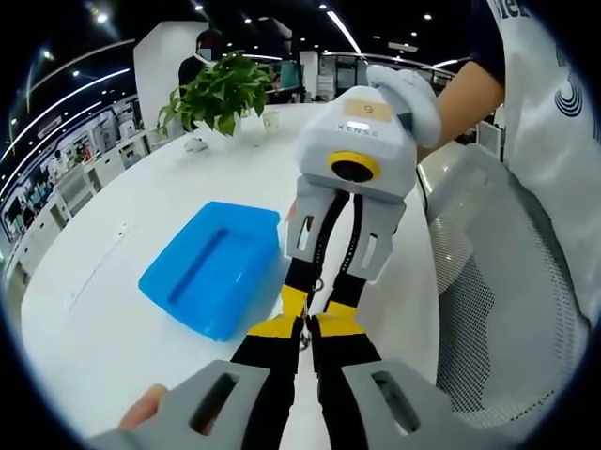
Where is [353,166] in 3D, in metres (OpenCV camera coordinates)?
(0.024, -0.030, 0.092)

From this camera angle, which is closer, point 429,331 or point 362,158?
point 362,158

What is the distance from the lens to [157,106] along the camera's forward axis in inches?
80.88

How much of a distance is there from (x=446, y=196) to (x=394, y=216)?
26.8cm

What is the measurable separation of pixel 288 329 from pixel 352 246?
0.08 m

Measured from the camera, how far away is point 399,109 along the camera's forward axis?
3.29 inches

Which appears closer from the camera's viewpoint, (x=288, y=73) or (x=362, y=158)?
(x=362, y=158)

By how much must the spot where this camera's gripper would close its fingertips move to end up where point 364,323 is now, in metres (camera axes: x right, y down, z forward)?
(0.061, 0.046, 0.071)

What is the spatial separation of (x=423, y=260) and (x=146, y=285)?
0.36 m

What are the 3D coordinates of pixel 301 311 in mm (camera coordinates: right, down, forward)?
(-2, 64, 139)

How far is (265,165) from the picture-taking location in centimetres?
48.9

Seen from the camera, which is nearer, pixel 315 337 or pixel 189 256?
pixel 315 337

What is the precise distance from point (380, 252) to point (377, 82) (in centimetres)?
11.3

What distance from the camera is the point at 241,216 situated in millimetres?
271

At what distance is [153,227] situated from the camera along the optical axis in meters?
0.32

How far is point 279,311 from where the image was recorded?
0.20 metres

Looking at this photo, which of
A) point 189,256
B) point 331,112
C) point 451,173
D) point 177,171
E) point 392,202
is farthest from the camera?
point 177,171

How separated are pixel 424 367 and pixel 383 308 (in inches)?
3.46

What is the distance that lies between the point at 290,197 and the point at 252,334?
307mm

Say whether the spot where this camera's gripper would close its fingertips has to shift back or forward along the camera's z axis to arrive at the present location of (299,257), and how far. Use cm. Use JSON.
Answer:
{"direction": "forward", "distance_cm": 3.2}

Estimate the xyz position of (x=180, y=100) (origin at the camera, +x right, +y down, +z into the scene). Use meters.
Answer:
(-0.388, -0.396, 0.440)

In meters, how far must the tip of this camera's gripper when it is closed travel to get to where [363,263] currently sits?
0.05

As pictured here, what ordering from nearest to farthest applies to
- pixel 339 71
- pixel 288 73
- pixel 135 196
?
1. pixel 135 196
2. pixel 288 73
3. pixel 339 71

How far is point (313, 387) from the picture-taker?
139 millimetres

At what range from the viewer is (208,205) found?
0.27 metres

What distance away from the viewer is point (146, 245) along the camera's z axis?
28.1 cm

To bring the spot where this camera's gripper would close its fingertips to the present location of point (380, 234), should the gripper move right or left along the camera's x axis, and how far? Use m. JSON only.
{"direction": "right", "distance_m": 0.051}
